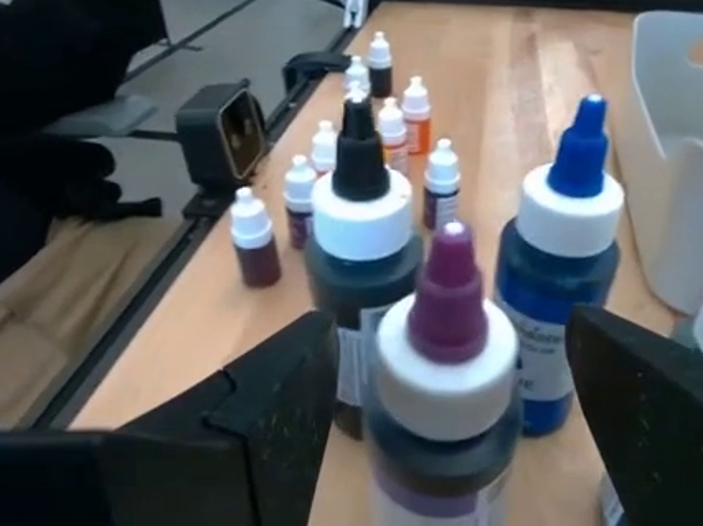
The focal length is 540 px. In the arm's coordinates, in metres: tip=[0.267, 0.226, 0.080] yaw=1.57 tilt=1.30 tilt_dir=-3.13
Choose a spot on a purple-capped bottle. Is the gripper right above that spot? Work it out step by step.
Purple-capped bottle: at (444, 365)
Going straight down, the gripper lands at: (455, 322)
Offset right in the image ≈ -0.003 m
Offset up in the image ≈ -0.010 m
Image right, in the arm's axes = (cos(yaw), sin(yaw)) = (cos(1.57), sin(1.57)) = (0.001, 1.000)
Image up, in the arm's axes = (-sin(yaw), cos(yaw)) = (-1.000, 0.001)
Move = offset right × image right + offset up × image up = -0.003 × (0.001, 1.000) + (-0.010) × (-1.000, 0.001) = (0.010, -0.003) m
Goal = tip + move = (0.267, 0.226) + (0.010, -0.003) = (0.277, 0.223) m
Length of the move = √(0.010² + (-0.003)²) = 0.010 m
Lined up (within 0.02 m)? 0.010 < 0.02, so yes
